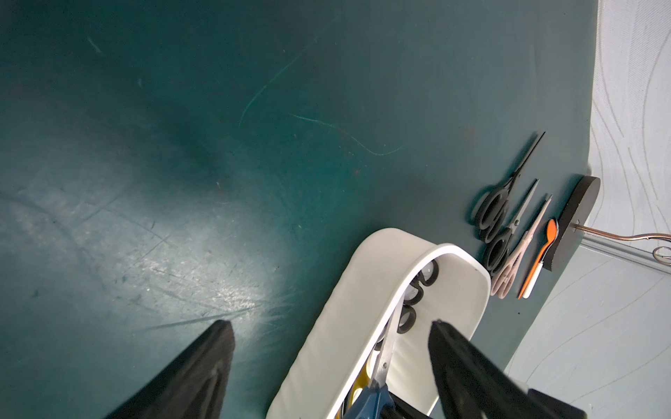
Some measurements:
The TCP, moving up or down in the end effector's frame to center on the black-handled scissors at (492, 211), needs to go 65 mm down.
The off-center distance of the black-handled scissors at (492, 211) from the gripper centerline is 218 mm to the right.
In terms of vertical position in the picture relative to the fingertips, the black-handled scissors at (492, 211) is further up.
